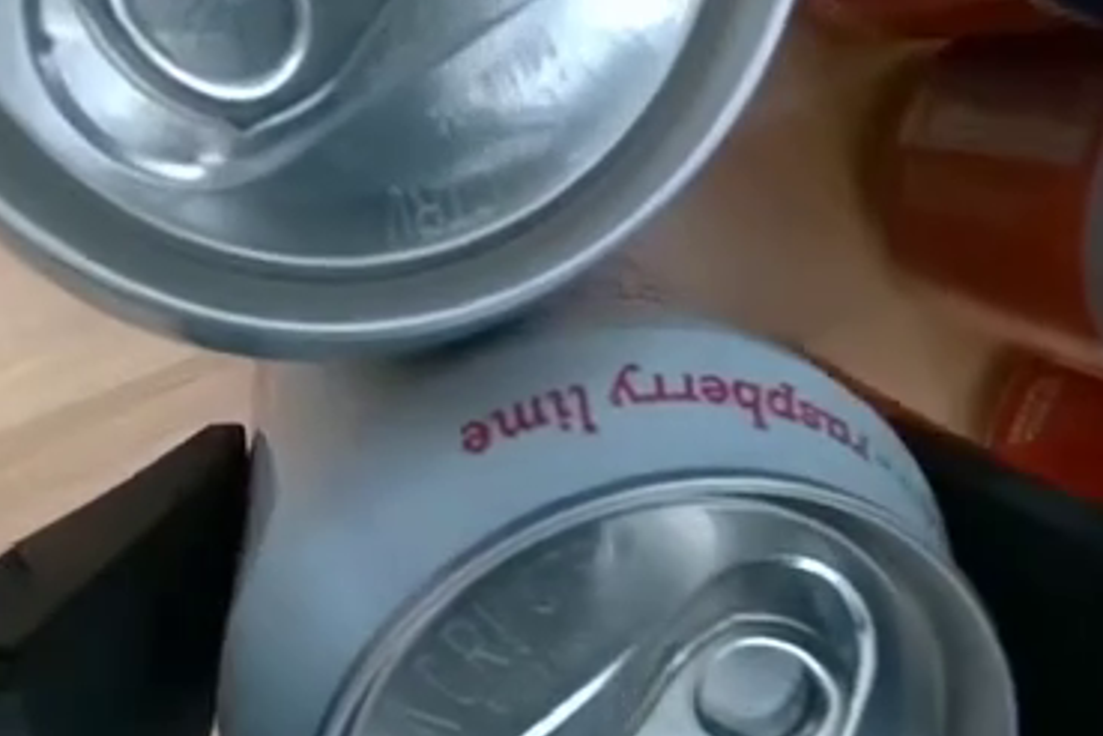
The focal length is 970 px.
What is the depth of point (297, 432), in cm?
8.8
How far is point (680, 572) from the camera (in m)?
0.070
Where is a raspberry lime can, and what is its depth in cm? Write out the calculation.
Position in the image: (620, 617)
Edges: (240, 577), (964, 577)
Size in pixels = 964 - 240 = 724 px
Real size ≈ 5.6 cm
Distance = focal length * real size / size in pixels = 970 * 5.6 / 724 = 7.5 cm
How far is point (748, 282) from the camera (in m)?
0.190
